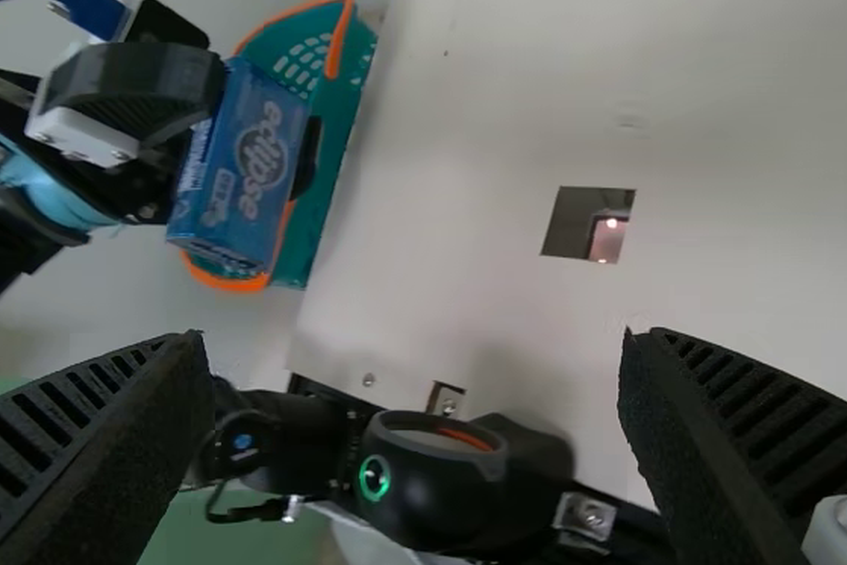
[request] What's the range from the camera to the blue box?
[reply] ~23.2 cm
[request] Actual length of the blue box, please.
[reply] ~7.8 cm
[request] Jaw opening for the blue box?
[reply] ~4.1 cm
